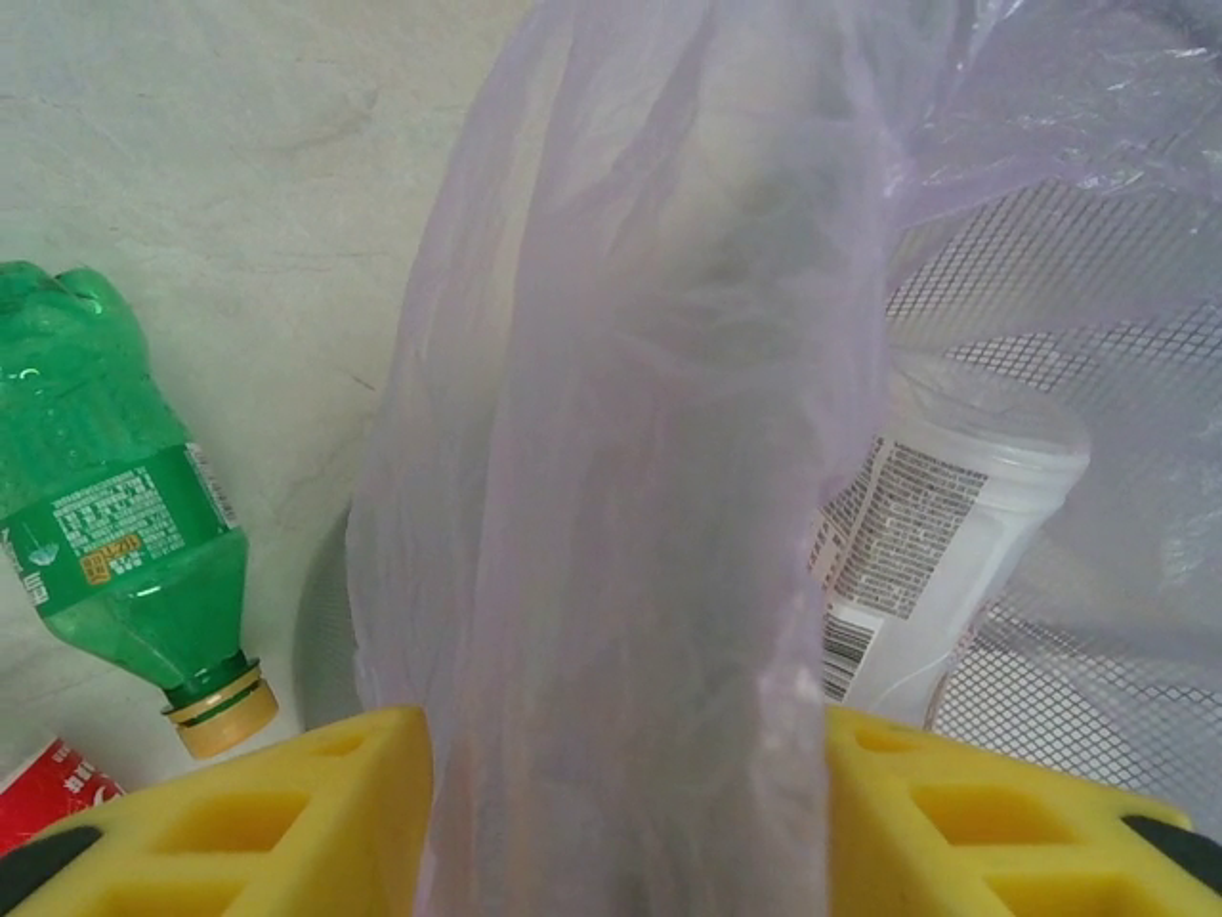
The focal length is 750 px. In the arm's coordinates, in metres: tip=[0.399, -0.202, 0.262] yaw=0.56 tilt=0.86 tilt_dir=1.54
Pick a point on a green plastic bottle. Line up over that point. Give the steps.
Green plastic bottle: at (115, 554)
Going straight down, the gripper lands at: (267, 672)
Gap right in the image ≈ -0.055 m
Gap up in the image ≈ 0.037 m
Image right, in the arm's axes = (cos(yaw), sin(yaw)) = (cos(0.56), sin(0.56)) = (0.847, 0.531)
Image up, in the arm's axes = (-sin(yaw), cos(yaw)) = (-0.531, 0.847)
Move = gap right * image right + gap up * image up = -0.055 * (0.847, 0.531) + 0.037 * (-0.531, 0.847) = (-0.066, 0.002) m
Goal = tip + move = (0.399, -0.202) + (-0.066, 0.002) = (0.333, -0.200) m
Length of the move = sqrt((-0.066)^2 + 0.002^2) = 0.066 m
Lined up already (within 0.02 m)? 0.066 >= 0.02, so no
